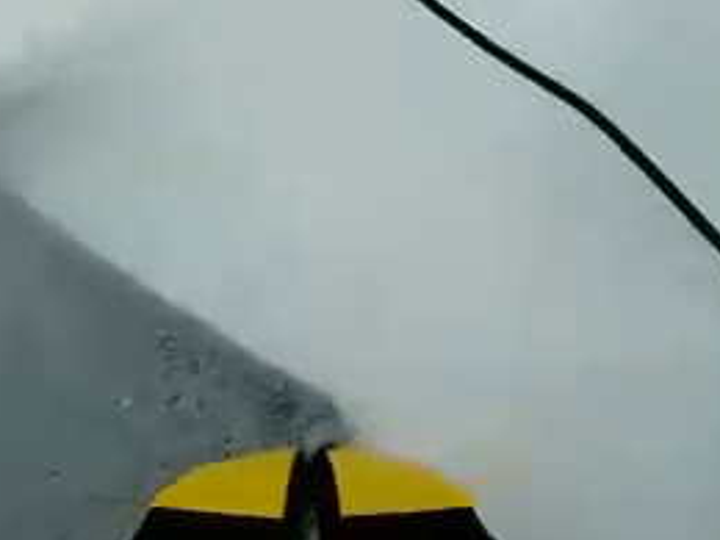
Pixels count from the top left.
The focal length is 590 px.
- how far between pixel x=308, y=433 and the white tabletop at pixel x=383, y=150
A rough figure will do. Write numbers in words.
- Eleven centimetres.
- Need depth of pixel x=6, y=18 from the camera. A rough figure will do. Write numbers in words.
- Thirty-four centimetres.
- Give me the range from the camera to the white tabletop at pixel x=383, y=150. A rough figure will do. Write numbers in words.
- Twenty-one centimetres.
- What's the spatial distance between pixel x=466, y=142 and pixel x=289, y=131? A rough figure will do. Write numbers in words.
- Seven centimetres.
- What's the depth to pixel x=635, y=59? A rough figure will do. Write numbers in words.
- Twenty-three centimetres.
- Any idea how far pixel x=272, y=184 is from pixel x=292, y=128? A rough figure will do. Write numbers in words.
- Three centimetres.
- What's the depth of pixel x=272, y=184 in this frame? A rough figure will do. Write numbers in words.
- Twenty centimetres.
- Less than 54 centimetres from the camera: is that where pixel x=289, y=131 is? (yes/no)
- Yes.
